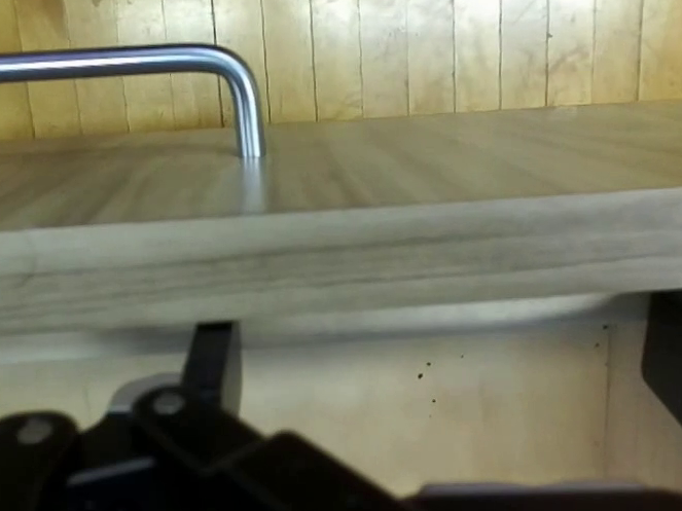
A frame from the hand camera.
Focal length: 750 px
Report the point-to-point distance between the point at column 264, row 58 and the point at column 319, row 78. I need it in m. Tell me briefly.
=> approx 0.071 metres
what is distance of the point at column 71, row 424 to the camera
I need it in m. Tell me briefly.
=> About 0.109 metres from the camera.
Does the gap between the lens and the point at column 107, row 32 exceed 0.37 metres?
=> Yes
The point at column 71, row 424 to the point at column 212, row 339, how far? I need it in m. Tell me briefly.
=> My estimate is 0.033 metres.
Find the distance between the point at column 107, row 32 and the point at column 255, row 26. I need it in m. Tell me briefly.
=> Around 0.175 metres, point to point.
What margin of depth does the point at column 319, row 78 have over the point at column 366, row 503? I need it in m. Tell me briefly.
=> It's 0.833 metres farther away.
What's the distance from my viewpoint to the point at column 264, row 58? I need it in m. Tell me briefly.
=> 0.907 metres.
